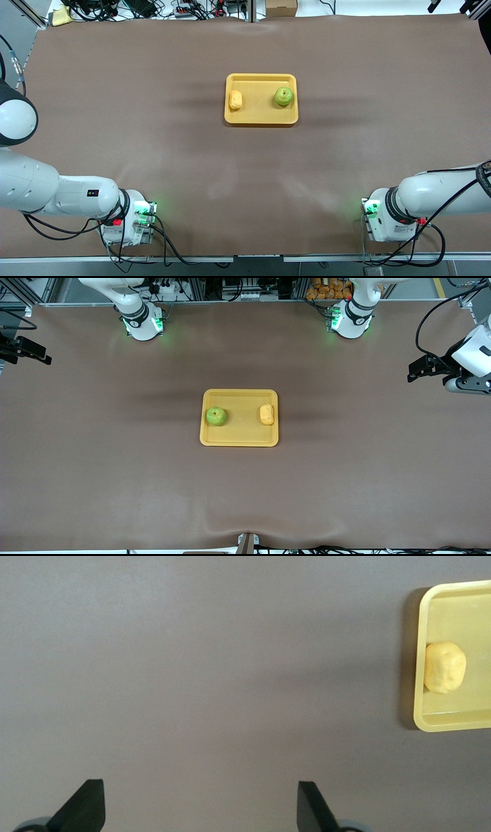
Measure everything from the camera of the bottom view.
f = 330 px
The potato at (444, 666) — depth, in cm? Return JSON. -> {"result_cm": 55.0}
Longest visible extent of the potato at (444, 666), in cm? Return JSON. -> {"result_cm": 8.9}
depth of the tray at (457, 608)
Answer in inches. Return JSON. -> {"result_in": 22.3}
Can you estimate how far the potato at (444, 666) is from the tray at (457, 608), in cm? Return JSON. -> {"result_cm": 10.8}
